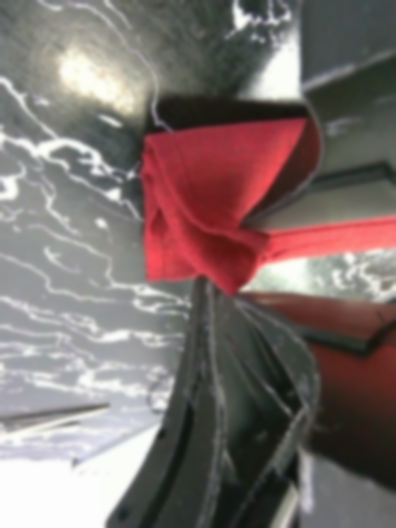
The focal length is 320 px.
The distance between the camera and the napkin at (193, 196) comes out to 136 mm.
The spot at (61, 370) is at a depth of 293 mm.
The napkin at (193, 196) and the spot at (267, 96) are 63 mm apart.
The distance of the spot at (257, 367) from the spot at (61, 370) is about 208 mm.
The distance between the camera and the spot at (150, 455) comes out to 142 mm.
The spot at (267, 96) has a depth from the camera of 150 mm.
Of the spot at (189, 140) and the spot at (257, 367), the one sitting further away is the spot at (257, 367).
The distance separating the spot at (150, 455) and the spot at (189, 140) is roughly 138 mm.
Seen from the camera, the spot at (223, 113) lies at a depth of 152 mm.
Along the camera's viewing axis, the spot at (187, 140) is 136 mm out.
